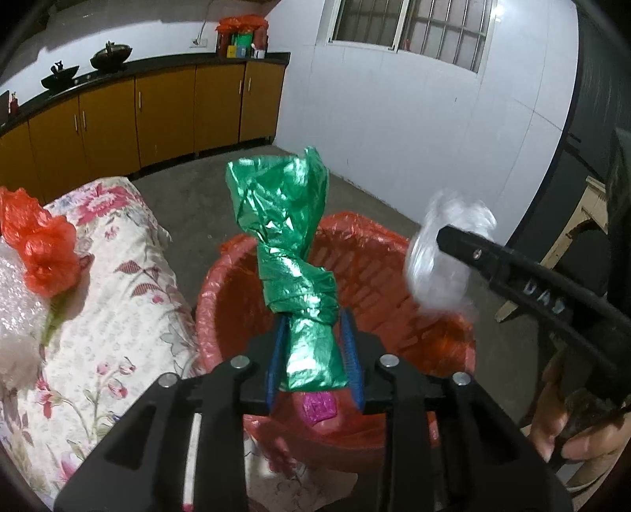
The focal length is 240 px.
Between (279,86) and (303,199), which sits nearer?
(303,199)

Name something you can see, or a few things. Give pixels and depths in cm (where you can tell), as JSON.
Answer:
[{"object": "wooden chair", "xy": [571, 236]}, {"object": "red bag", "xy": [43, 252]}, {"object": "red-lined bin", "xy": [366, 284], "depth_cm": 36.0}, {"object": "floral cloth", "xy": [118, 299], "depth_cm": 17.1}, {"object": "knotted green plastic bag", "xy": [287, 236], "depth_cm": 11.7}]

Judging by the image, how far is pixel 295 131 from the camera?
1.75 meters

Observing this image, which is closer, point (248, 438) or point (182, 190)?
point (248, 438)

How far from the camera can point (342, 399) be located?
0.40 metres

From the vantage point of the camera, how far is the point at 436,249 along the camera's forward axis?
15.7 cm

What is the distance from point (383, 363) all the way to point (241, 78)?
1.91 meters

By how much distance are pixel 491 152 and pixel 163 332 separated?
4.560 feet

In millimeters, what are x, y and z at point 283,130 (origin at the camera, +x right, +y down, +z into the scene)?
(-254, -1064, 1824)

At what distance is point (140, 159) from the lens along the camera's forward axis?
1193mm

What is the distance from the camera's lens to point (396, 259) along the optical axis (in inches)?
12.42

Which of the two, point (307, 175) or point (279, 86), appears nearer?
point (307, 175)

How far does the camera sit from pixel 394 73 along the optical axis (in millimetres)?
1049

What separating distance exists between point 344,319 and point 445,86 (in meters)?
1.40

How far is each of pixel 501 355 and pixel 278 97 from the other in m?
2.26

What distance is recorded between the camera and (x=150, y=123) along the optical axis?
1088mm

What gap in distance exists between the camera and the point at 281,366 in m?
0.09

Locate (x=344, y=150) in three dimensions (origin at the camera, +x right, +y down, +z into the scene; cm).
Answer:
(20.4, -73.2, 153.9)
